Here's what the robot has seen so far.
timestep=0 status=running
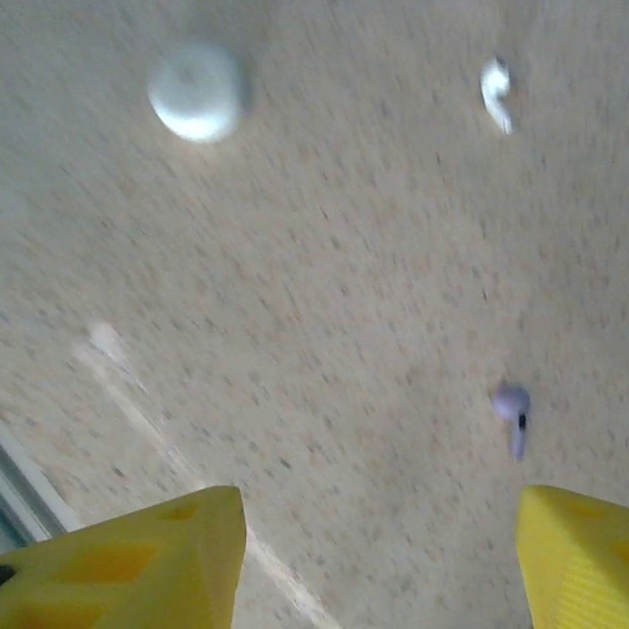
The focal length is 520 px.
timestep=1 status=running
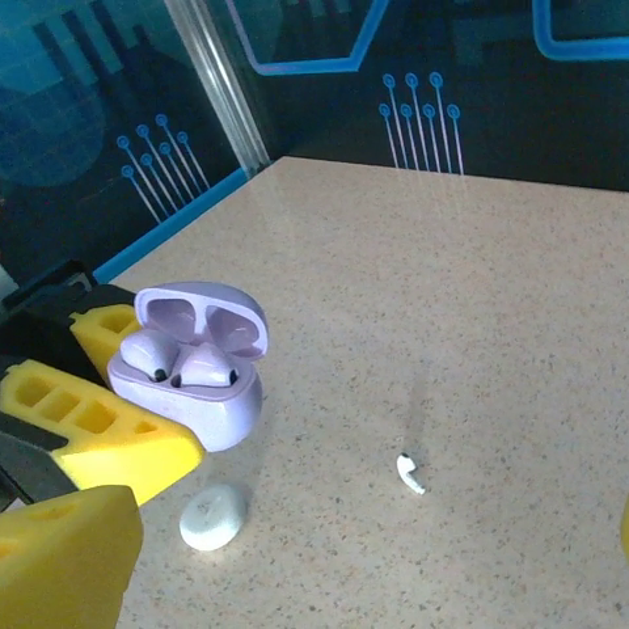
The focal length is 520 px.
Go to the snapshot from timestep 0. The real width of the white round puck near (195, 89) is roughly 47 mm.
